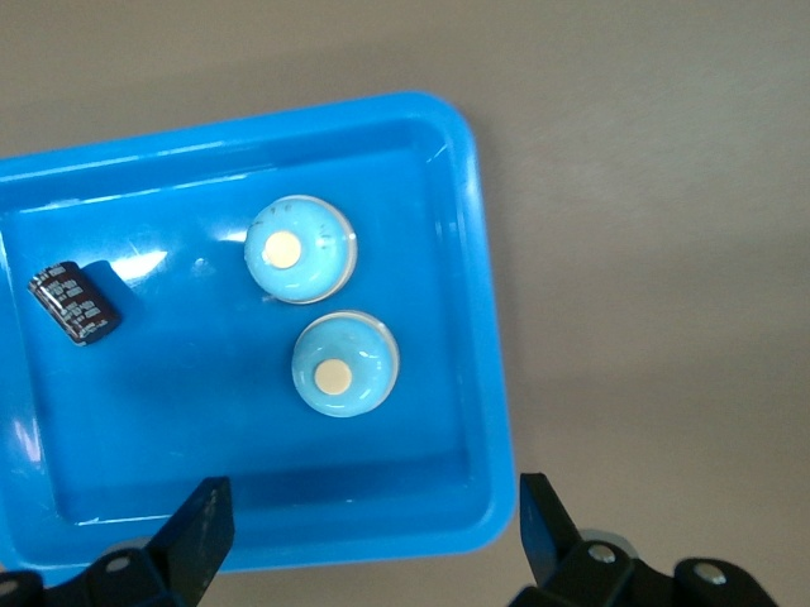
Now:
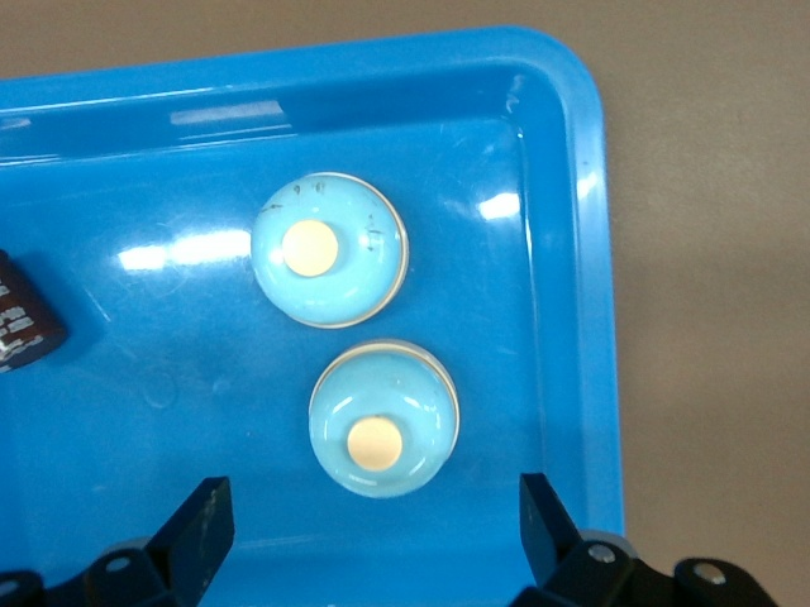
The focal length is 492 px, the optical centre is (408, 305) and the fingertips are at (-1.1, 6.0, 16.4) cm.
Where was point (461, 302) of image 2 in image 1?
[395, 282]
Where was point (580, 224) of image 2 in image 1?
[465, 222]
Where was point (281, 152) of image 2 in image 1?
[263, 182]
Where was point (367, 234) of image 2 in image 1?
[321, 238]
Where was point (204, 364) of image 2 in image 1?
[217, 334]
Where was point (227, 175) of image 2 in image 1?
[225, 201]
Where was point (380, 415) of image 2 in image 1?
[336, 358]
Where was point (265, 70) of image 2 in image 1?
[247, 129]
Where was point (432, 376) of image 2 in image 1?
[375, 333]
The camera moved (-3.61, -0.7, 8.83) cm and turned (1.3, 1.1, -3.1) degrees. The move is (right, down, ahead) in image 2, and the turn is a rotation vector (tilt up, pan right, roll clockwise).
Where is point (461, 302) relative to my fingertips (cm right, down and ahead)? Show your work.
In image 1: (395, 282)
Lens distortion: small
Corrected for the turn = (395, 282) rotated by (-1.3, -1.1, 3.1) degrees = (387, 292)
Disparity in x = 387 − 461 = -74 px
Pixels from centre = 387 − 408 = -21 px
Depth = (focal length × move right − pixels from centre × move ahead) / disparity = (492 × (-3.61) − (-21) × 8.83) / (-74) = (-1776.12 − (-185.43)) / (-74) = -1590.69 / (-74) = 21.5 cm
Right of the camera = (x − centre x) × depth / focal length = (461 − 408) × 21.5 / 492 = 2.3 cm
Down from the camera = (y − centre y) × depth / focal length = (302 − 305) × 21.5 / 492 = -0.1 cm
From the fingertips = (right, down, depth) − fingertips = (2.3, -0.1, 21.5) − (-1.1, 6.0, 16.4) = (3.4, -6.1, 5.1) cm
Would closing now pinch that exact spot? no
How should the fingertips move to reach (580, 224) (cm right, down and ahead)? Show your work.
In image 1: (465, 222)
Lens distortion: small
Corrected for the turn = (465, 222) rotated by (-1.3, -1.1, 3.1) degrees = (459, 237)
Disparity in x = 459 − 580 = -121 px
Pixels from centre = 459 − 408 = 51 px
Depth = (focal length × move right − pixels from centre × move ahead) / disparity = (492 × (-3.61) − 51 × 8.83) / (-121) = (-1776.12 − 450.33) / (-121) = -2226.45 / (-121) = 18.4 cm
Right of the camera = (x − centre x) × depth / focal length = (580 − 408) × 18.4 / 492 = 6.4 cm
Down from the camera = (y − centre y) × depth / focal length = (224 − 305) × 18.4 / 492 = -3.0 cm
From the fingertips = (right, down, depth) − fingertips = (6.4, -3.0, 18.4) − (-1.1, 6.0, 16.4) = (7.5, -9.0, 2.0) cm
Would closing now pinch that exact spot? no
